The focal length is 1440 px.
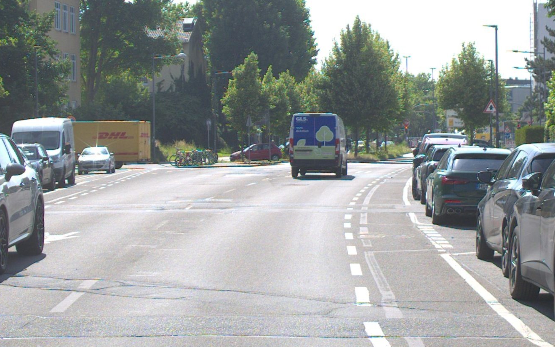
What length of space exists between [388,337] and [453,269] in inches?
245

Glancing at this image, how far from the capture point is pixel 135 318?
1248cm

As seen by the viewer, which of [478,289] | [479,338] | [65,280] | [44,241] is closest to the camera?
[479,338]

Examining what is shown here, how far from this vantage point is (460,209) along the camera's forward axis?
2572cm

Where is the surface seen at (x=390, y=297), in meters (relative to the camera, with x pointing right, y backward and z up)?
(1.11, -14.20, -1.21)

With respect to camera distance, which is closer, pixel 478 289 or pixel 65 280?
pixel 478 289

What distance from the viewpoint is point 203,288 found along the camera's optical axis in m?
15.2

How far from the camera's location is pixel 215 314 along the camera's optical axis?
12.8 meters

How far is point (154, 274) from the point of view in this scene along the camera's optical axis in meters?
16.7

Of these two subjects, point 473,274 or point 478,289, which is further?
point 473,274

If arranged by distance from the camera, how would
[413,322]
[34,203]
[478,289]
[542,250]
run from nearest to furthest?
1. [413,322]
2. [542,250]
3. [478,289]
4. [34,203]

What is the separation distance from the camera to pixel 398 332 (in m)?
11.6

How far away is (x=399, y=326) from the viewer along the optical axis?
1188cm

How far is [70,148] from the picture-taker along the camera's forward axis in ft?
166

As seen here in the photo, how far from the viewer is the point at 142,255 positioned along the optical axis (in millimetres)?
19180

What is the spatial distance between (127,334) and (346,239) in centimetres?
1092

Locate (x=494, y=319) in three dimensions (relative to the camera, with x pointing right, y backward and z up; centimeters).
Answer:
(189, -1255, -126)

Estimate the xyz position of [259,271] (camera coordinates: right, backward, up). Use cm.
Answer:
(-21, -1693, -114)

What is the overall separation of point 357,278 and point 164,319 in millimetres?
4108

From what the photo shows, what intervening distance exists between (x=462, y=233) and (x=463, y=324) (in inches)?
469

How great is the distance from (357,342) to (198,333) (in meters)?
1.32

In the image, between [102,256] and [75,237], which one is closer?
[102,256]

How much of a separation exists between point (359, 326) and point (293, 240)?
983 centimetres
